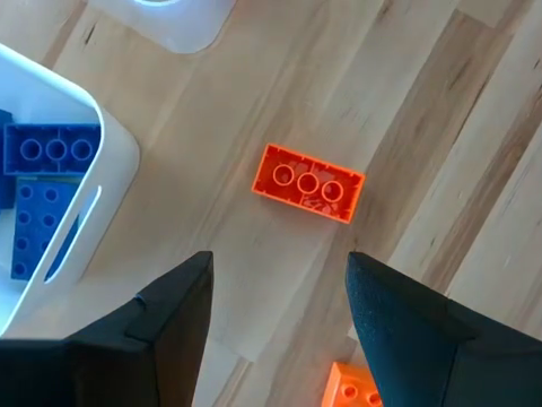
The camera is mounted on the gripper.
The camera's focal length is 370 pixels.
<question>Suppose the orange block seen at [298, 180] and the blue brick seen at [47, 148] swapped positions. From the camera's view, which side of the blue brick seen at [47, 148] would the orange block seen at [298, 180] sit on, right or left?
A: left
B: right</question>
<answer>A</answer>
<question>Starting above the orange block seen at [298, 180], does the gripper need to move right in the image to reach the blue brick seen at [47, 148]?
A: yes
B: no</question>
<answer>B</answer>
